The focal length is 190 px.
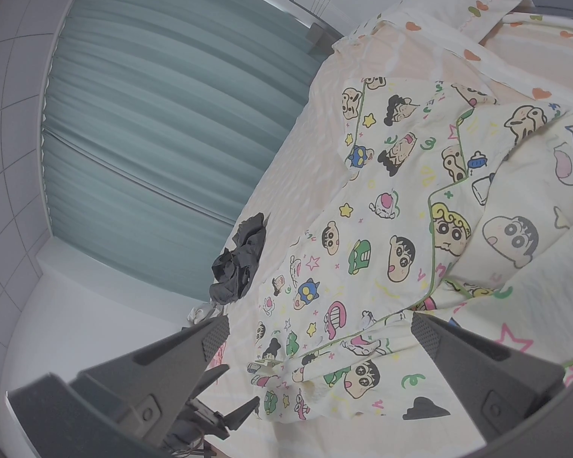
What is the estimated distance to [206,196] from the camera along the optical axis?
169.3cm

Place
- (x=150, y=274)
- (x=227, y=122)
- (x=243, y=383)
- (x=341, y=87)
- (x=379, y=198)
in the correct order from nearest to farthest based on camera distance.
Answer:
(x=379, y=198)
(x=341, y=87)
(x=243, y=383)
(x=227, y=122)
(x=150, y=274)

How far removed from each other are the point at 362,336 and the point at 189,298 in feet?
9.479

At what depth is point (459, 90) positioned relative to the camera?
0.124 metres

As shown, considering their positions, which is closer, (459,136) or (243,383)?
(459,136)

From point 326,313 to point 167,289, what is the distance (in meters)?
2.805

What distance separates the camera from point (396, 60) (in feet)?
0.633

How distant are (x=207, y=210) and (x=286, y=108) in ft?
3.701

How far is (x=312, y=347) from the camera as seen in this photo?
25.3cm

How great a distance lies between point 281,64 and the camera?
3.680 ft

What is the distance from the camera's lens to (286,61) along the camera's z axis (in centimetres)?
110.9

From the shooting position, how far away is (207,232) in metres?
1.913

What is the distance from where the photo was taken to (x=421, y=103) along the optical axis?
0.570 feet

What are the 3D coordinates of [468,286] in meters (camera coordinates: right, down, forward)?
(0.138, 0.046, 0.107)

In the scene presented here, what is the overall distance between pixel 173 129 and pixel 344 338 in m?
1.726

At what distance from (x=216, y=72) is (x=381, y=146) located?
4.801ft

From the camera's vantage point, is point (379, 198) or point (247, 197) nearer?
point (379, 198)

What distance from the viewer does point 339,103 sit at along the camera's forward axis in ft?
1.079

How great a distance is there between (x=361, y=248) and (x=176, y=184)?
1.783 metres

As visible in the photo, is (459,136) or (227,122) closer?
(459,136)

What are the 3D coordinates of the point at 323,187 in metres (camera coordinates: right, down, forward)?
(0.078, -0.089, 0.408)

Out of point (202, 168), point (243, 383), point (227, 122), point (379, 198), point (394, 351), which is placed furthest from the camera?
point (202, 168)

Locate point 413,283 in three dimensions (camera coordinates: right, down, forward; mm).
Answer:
(120, 54, 158)
